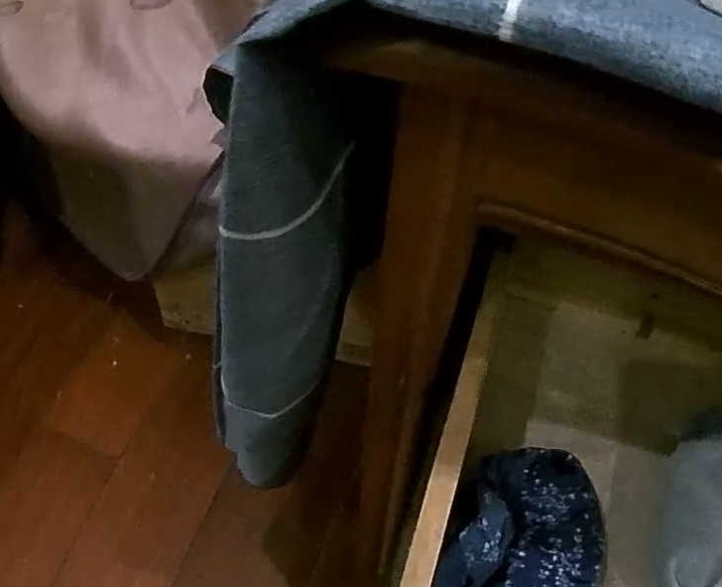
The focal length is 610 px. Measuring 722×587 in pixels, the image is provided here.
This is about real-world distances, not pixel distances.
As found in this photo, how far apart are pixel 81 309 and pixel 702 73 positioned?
71.7cm

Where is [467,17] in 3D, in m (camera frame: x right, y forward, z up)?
(0.017, 0.104, 0.052)

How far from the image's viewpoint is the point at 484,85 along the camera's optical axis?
13.6 centimetres

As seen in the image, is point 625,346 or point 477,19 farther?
point 625,346

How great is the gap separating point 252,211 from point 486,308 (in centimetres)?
12.6

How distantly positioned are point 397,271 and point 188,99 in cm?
36.1

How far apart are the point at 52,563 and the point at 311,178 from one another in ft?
1.603

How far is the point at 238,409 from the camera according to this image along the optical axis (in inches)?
11.04

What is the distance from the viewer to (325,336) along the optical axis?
0.864 ft

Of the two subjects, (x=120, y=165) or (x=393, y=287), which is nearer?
(x=393, y=287)

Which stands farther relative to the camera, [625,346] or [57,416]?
[57,416]

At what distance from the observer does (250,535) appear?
0.508m

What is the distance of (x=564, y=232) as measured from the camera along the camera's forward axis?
7.47 inches

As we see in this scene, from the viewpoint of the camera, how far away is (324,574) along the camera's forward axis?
19.11 inches

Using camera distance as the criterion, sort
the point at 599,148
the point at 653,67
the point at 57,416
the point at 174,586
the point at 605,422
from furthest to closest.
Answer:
the point at 57,416
the point at 174,586
the point at 605,422
the point at 599,148
the point at 653,67

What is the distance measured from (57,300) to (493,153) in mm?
669

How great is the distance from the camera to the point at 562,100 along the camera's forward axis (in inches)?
5.23

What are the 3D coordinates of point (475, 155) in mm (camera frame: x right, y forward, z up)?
(33, 182, 43)

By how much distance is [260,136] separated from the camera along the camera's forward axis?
0.148 m

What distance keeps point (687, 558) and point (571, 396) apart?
0.369ft

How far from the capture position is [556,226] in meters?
0.189

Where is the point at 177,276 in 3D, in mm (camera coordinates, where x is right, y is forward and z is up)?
(-181, 588, 24)

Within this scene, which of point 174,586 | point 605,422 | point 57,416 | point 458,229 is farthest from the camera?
point 57,416
